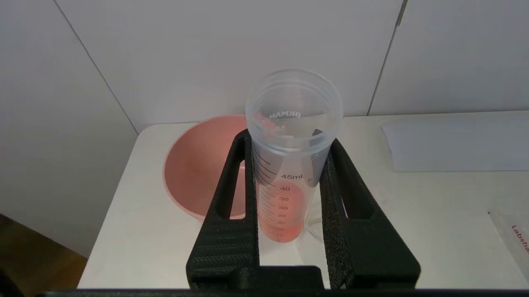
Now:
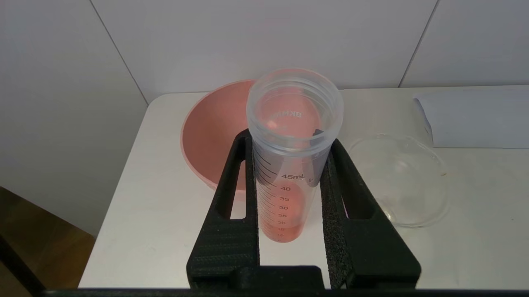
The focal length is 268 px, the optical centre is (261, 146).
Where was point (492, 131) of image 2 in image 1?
[448, 156]
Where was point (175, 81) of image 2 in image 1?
[162, 114]
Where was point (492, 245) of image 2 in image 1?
[443, 262]
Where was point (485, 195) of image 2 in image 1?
[440, 216]
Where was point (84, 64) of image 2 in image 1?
[78, 101]
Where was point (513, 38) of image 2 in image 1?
[461, 74]
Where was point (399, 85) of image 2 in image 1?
[367, 113]
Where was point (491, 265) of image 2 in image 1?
[441, 281]
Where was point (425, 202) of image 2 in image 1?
hidden
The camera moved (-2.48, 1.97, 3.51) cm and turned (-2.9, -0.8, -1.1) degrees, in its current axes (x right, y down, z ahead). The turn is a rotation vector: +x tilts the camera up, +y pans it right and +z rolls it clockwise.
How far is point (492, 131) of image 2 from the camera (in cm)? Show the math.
In image 1: (448, 156)
Lens distortion: small
Corrected for the turn = (448, 156) rotated by (2.9, 0.8, 1.1) degrees = (453, 146)
Disparity in x = 453 - 492 = -39 px
Pixels from centre = 453 - 261 = 192 px
Depth = (focal length * move right - pixels from centre * move ahead) / disparity = (268 * (-2.48) - 192 * 3.51) / (-39) = (-664.64 - 673.92) / (-39) = -1338.56 / (-39) = 34.3 cm
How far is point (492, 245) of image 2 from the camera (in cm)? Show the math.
In image 1: (443, 262)
Lens distortion: small
Corrected for the turn = (443, 262) rotated by (2.9, 0.8, 1.1) degrees = (443, 251)
Disparity in x = 443 - 492 = -49 px
Pixels from centre = 443 - 261 = 182 px
Depth = (focal length * move right - pixels from centre * move ahead) / disparity = (268 * (-2.48) - 182 * 3.51) / (-49) = (-664.64 - 638.82) / (-49) = -1303.46 / (-49) = 26.6 cm
